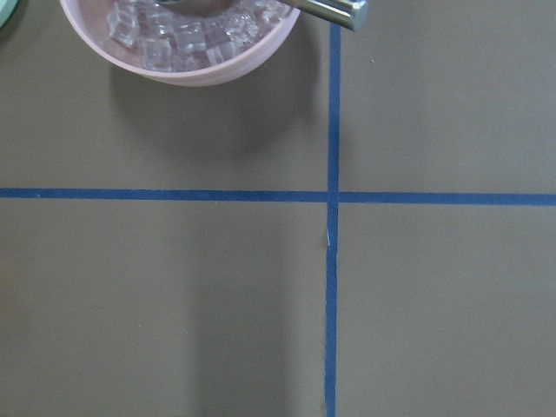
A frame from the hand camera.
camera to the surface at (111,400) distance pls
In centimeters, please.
38 cm

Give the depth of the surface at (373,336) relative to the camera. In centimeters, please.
36 cm

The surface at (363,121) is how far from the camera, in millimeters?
367 mm

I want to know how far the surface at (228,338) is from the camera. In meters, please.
0.37 m

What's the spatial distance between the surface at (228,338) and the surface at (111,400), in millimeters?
127 mm

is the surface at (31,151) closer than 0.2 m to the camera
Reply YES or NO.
NO

